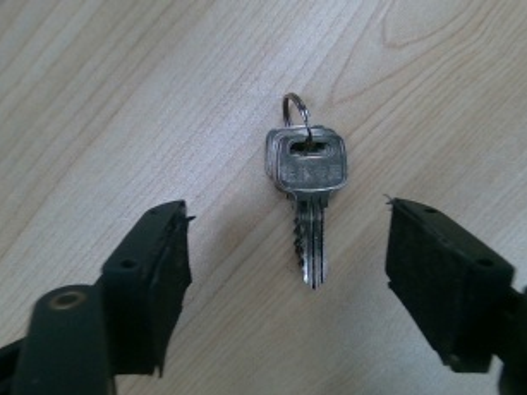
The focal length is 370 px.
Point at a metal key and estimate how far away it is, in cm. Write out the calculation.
Position in the image: (304, 150)
Endpoints: (306, 110), (306, 282)
Size in pixels = 282 − 110 = 172 px
True size ≈ 6.1 cm
Depth = focal length × true size ÷ size in pixels = 370 × 6.1 ÷ 172 = 13.1 cm
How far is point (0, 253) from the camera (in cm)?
14.2
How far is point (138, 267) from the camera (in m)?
0.068
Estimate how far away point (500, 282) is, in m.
0.068
